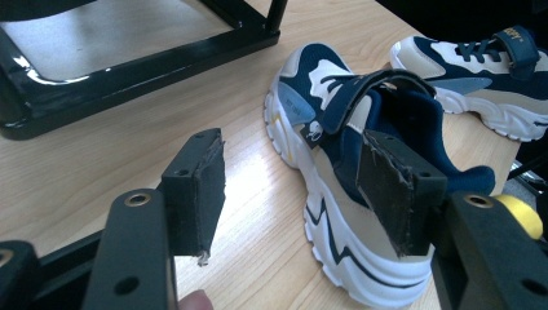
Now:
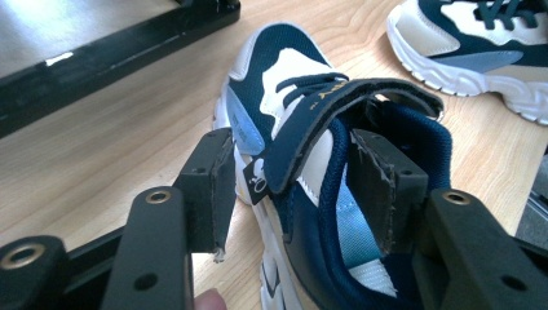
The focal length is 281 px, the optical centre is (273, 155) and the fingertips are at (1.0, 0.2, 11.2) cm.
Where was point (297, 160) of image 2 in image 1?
[347, 111]
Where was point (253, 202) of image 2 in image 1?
[311, 147]
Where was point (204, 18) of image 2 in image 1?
[253, 39]
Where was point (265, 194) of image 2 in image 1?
[318, 143]
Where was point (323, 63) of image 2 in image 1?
[348, 72]
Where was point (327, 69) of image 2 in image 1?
[352, 74]
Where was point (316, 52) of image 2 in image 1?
[342, 64]
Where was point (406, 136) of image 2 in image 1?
[414, 110]
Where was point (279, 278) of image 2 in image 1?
[325, 206]
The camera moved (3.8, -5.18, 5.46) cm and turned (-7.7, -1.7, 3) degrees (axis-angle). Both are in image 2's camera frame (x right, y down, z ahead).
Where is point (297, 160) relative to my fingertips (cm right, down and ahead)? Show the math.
In image 1: (347, 111)
Lens distortion: small
Without the rotation = (347, 111) rotated by (7.7, 1.7, -3) degrees = (355, 66)
Shift in y = 66 - 160 = -94 px
Pixels from centre = 66 - 155 = -89 px
Depth = (focal length * move down - pixels from centre * move ahead) / shift = (281 * (-5.18) - (-89) * 5.46) / (-94) = (-1455.58 - (-485.94)) / (-94) = -969.64 / (-94) = 10.3 cm
Right of the camera = (x - centre x) * depth / focal length = (297 - 273) * 10.3 / 281 = 0.9 cm
Down from the camera = (y - centre y) * depth / focal length = (160 - 155) * 10.3 / 281 = 0.2 cm
Offset = (right, down, depth) - fingertips = (0.9, 0.2, 10.3) - (1.0, 0.2, 11.2) = (-0.1, 0.0, -0.9) cm
Would the fingertips close on that exact spot? yes
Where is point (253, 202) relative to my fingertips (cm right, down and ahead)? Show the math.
In image 1: (311, 147)
Lens distortion: small
Without the rotation = (311, 147) rotated by (7.7, 1.7, -3) degrees = (319, 106)
Shift in y = 106 - 202 = -96 px
Pixels from centre = 106 - 155 = -49 px
Depth = (focal length * move down - pixels from centre * move ahead) / shift = (281 * (-5.18) - (-49) * 5.46) / (-96) = (-1455.58 - (-267.54)) / (-96) = -1188.04 / (-96) = 12.4 cm
Right of the camera = (x - centre x) * depth / focal length = (253 - 273) * 12.4 / 281 = -0.9 cm
Down from the camera = (y - centre y) * depth / focal length = (202 - 155) * 12.4 / 281 = 2.1 cm
Offset = (right, down, depth) - fingertips = (-0.9, 2.1, 12.4) - (1.0, 0.2, 11.2) = (-1.9, 1.9, 1.2) cm
Would the fingertips close on that exact spot? no
